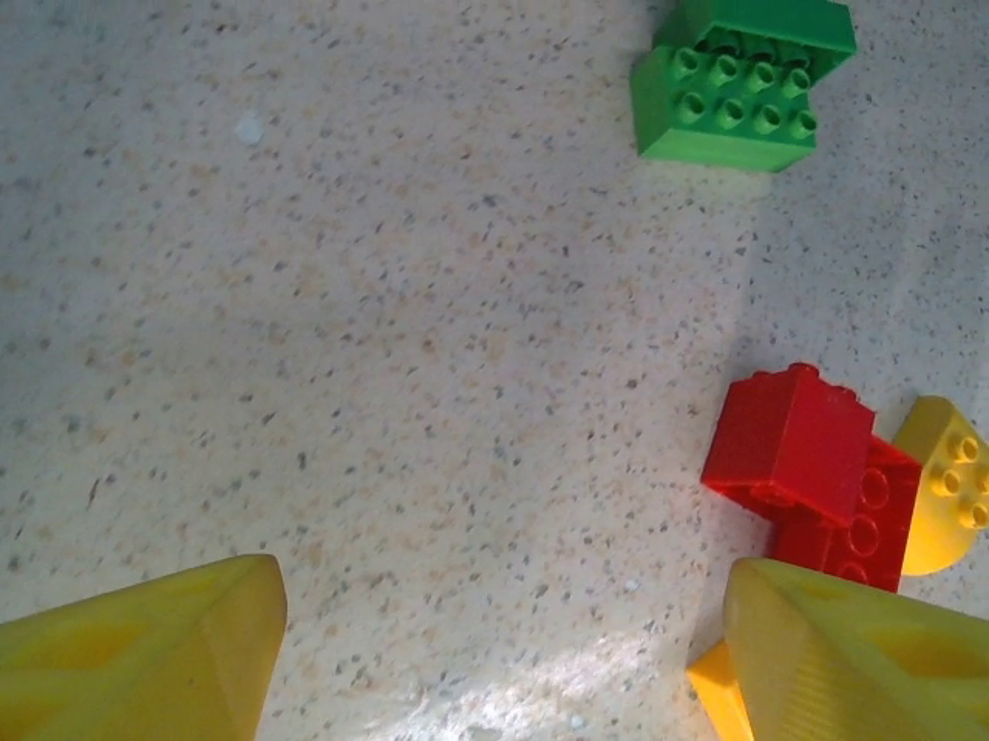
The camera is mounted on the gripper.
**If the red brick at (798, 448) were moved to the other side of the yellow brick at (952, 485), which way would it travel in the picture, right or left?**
Right.

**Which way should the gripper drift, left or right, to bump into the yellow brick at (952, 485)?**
Right.

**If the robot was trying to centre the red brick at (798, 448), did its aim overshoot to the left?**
Yes.

